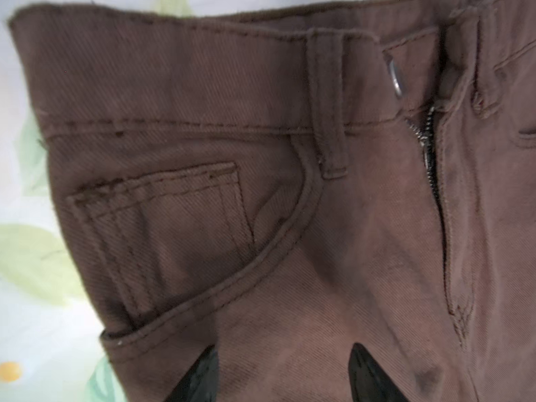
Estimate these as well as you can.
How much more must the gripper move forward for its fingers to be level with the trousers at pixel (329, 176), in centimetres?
4.9 centimetres.

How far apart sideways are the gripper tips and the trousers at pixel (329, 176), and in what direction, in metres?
0.024 metres right.

